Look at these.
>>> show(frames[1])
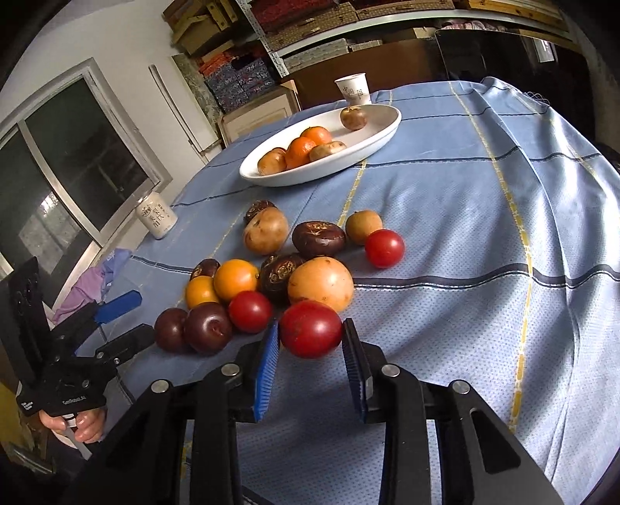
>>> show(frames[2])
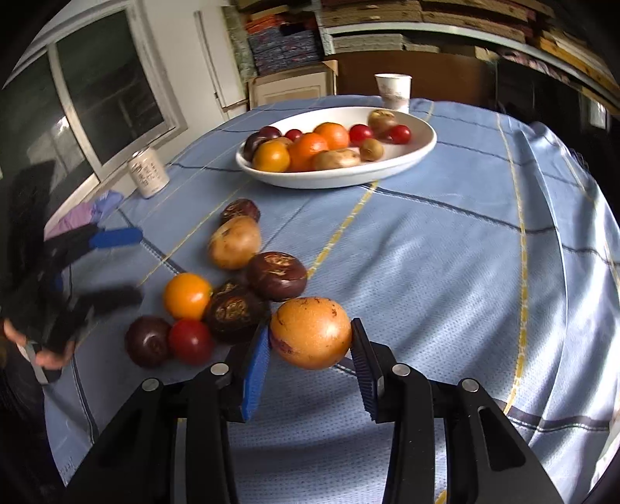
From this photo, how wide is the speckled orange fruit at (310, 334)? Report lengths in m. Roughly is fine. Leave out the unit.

0.04

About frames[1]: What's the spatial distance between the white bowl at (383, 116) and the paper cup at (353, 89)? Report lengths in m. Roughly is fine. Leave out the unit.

0.18

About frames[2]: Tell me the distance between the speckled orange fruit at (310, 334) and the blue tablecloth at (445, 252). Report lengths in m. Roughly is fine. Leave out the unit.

0.12

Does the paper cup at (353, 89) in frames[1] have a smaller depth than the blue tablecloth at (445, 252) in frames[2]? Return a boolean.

false

